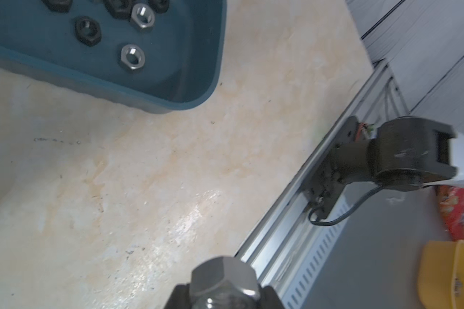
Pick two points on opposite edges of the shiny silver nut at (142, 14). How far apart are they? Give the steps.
True span: about 2.7 cm
Endpoints: (141, 31), (144, 4)
Span in pixels = sqrt((144 - 141)^2 + (31 - 4)^2) = 27 px
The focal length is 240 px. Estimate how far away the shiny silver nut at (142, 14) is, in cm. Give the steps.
Distance = focal length * true span / span in pixels = 240 * 2.7 / 27 = 24.0 cm
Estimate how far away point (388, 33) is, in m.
0.57
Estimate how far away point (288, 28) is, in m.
0.40
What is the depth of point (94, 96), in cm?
23.4
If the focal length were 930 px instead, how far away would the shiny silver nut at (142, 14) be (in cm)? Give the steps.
Distance = focal length * true span / span in pixels = 930 * 2.7 / 27 = 93.0 cm
